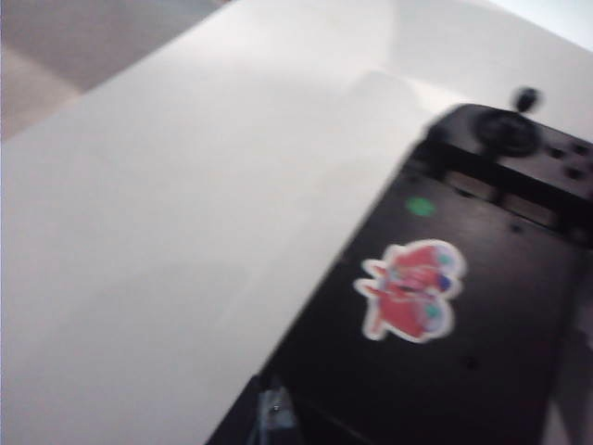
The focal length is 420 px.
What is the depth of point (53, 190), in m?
0.174
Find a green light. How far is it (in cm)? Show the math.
Location: (419, 206)
Edge pixels: (408, 200), (433, 213)
Size in the image = sqrt((433 - 408)^2 + (213 - 200)^2) = 28 px
Real size: about 1.1 cm
Distance = focal length * real size / size in the image = 420 * 1.1 / 28 = 16.5 cm
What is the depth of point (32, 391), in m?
0.132
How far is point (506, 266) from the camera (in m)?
0.161
